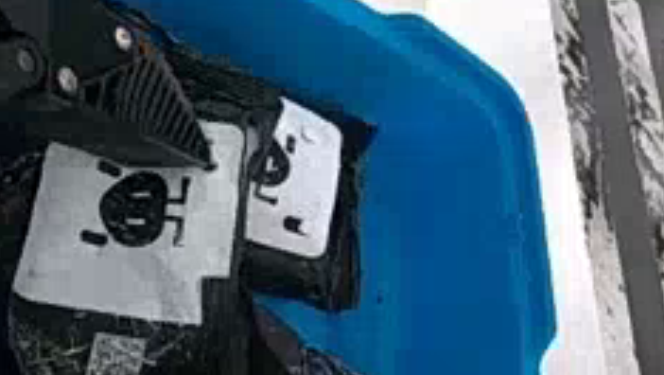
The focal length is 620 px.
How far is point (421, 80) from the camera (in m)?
0.257
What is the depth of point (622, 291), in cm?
212.8
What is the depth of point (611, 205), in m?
2.232
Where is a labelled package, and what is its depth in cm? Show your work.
Pixel: (302, 208)
Edge pixels: (299, 297), (315, 110)
Span in pixels = √((315 − 299)² + (297 − 110)²) = 188 px
Real span ≈ 6.9 cm
Depth = focal length × real span / span in pixels = 620 × 6.9 / 188 = 22.8 cm
